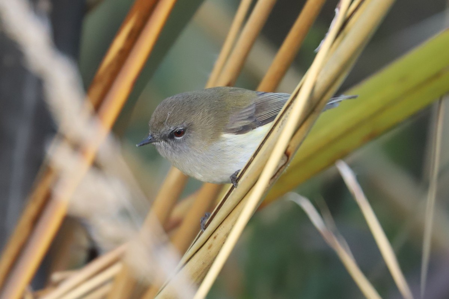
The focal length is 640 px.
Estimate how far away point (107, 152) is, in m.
0.227
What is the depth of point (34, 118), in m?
0.319
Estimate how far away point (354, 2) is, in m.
0.200
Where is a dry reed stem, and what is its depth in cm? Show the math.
Position in the image: (431, 194)
Edge pixels: (422, 296), (440, 100)
Size in the image = sqrt((440 - 422)**2 + (296 - 100)**2) = 197 px
Real size ~ 8.0 cm
Distance from the camera = focal length * real size / size in the image = 640 * 8.0 / 197 = 26.0 cm
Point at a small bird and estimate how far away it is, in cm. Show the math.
Position in the image: (215, 130)
Edge pixels: (138, 146), (355, 95)
Size in the image = sqrt((355 - 138)**2 + (146 - 95)**2) = 223 px
Real size ~ 10.7 cm
Distance from the camera = focal length * real size / size in the image = 640 * 10.7 / 223 = 30.7 cm
